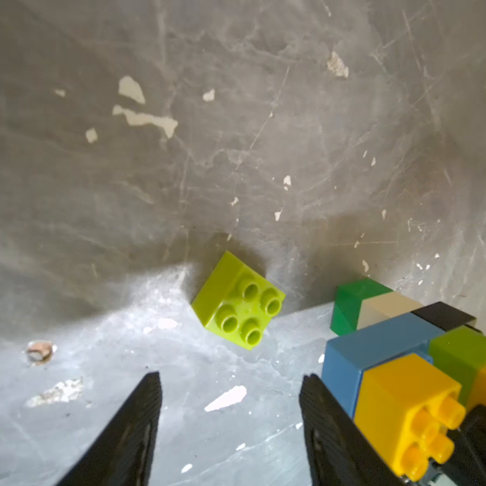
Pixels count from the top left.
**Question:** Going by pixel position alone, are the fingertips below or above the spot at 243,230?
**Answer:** The fingertips appear below the spot at 243,230 in the picture.

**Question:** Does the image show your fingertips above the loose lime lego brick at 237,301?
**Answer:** No.

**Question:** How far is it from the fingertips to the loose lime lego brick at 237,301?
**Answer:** The fingertips are 0.036m from the loose lime lego brick at 237,301.

